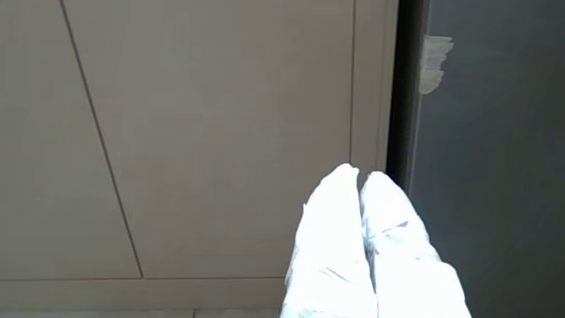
Q1. Depth of point (289, 130) from the viewer? In meters, please.
A1. 1.015 meters

Q2. Depth of point (235, 189) from the viewer? In meters, please.
A2. 1.092 meters

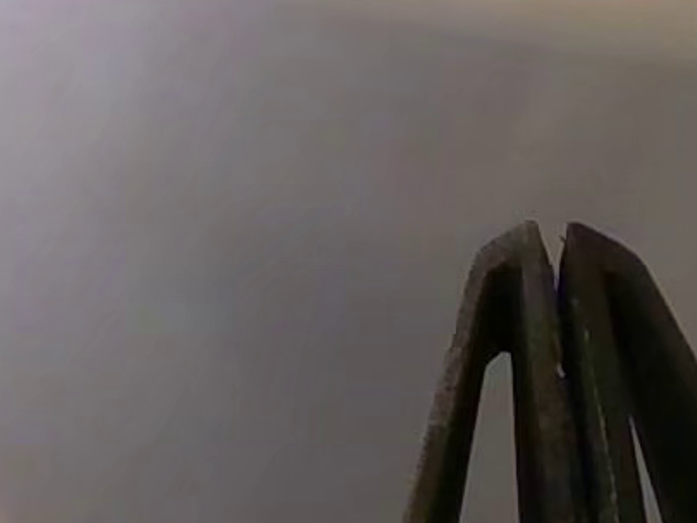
Q3. Depth of point (365, 463) from the viewer? In meters, please.
A3. 0.621 meters

Q4. Depth of point (28, 463) from the viewer? In meters, please.
A4. 0.755 meters

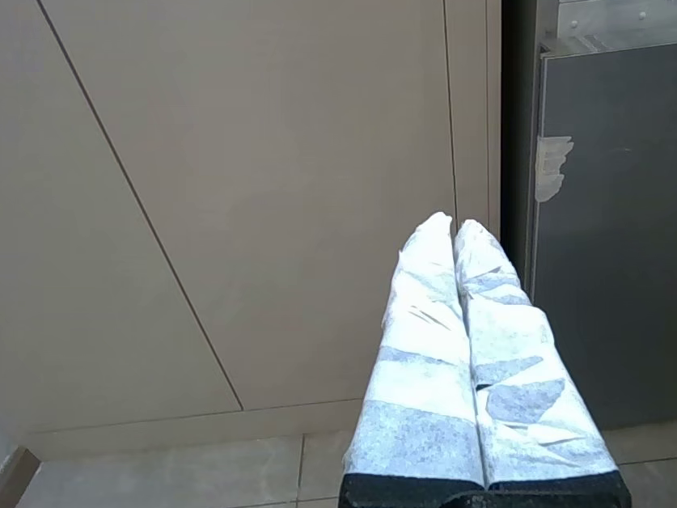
Q5. Depth of point (580, 308) from the viewer? In meters, please.
A5. 0.794 meters

Q6. Depth of point (576, 80) from the viewer? In meters, please.
A6. 0.574 meters

